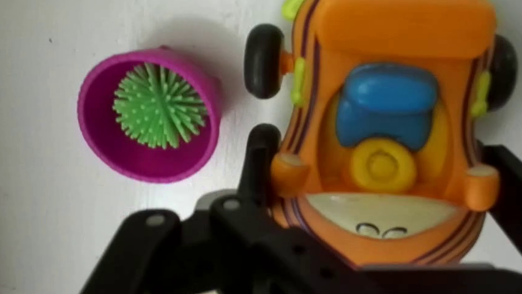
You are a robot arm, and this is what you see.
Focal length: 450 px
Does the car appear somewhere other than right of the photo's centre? no
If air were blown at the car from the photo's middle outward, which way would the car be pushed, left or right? right
